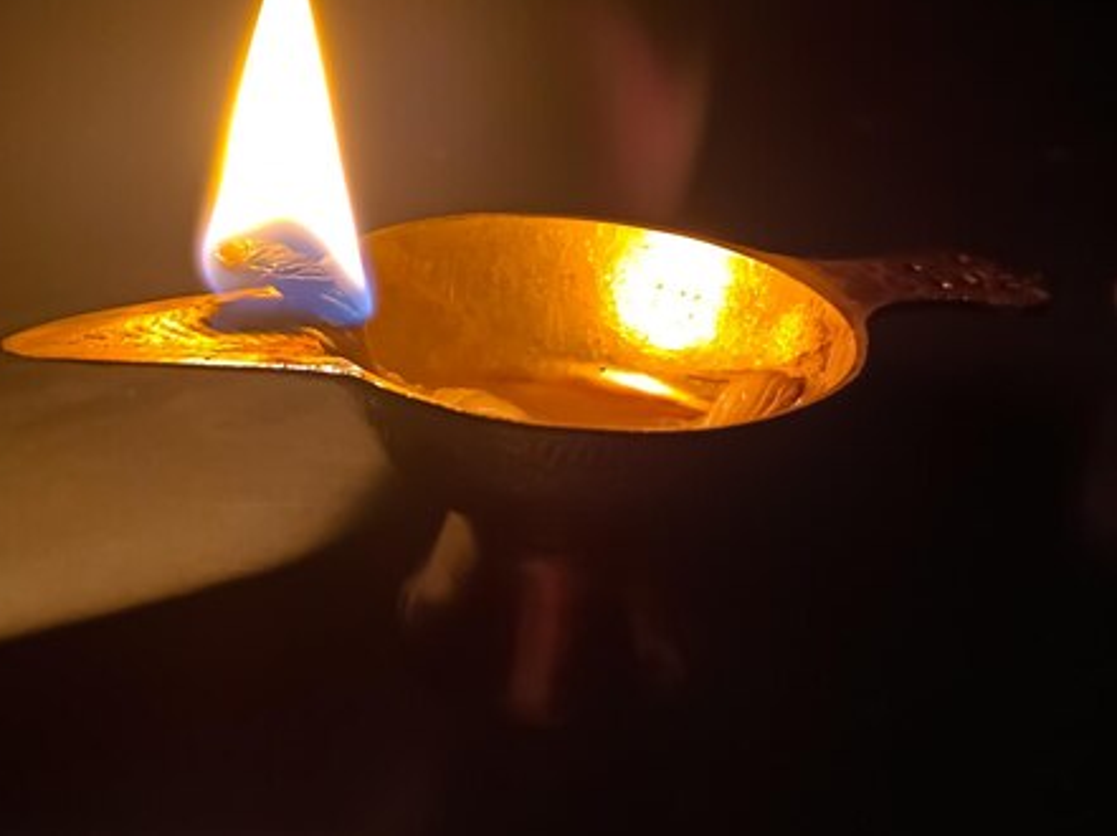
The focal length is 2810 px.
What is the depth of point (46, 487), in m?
0.318
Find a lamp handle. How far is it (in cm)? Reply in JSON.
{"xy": [933, 279], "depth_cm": 30.2}
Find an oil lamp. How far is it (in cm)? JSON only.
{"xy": [505, 343], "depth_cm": 31.1}
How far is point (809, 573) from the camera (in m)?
0.309
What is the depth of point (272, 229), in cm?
29.2
